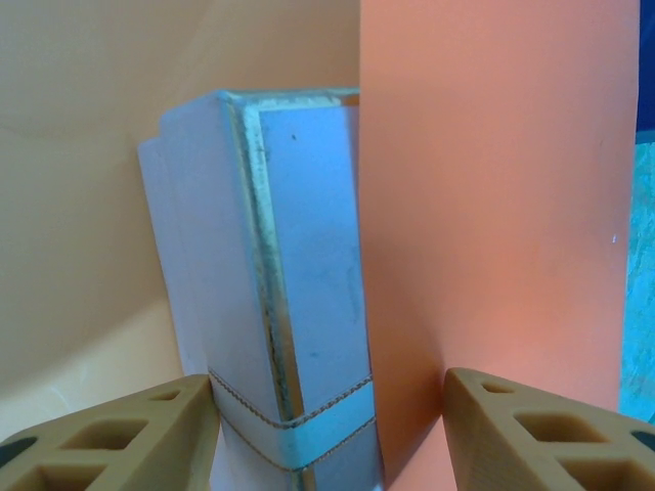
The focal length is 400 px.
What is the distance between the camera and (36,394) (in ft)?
0.333

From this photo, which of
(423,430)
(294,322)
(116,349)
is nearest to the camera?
(294,322)

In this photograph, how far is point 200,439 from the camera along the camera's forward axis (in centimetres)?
8.3

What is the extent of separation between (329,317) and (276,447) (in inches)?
0.94

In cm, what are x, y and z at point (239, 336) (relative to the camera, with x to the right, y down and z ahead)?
(-1.4, 1.6, 6.8)

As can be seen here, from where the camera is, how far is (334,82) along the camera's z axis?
0.144 meters

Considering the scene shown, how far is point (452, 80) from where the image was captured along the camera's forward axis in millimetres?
85

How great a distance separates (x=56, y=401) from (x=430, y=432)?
0.096m

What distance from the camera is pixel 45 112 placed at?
0.313ft

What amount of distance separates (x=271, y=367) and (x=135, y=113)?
82 millimetres

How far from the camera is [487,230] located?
0.100m

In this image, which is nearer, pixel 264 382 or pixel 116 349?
pixel 264 382

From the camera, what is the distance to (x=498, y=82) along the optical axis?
0.097m

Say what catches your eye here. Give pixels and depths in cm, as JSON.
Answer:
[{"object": "gift box", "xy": [307, 235], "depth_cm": 6.2}]

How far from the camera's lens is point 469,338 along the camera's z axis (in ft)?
0.324

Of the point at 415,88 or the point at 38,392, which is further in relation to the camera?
the point at 38,392

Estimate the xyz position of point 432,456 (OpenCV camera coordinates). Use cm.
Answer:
(2.5, 5.0, 9.2)
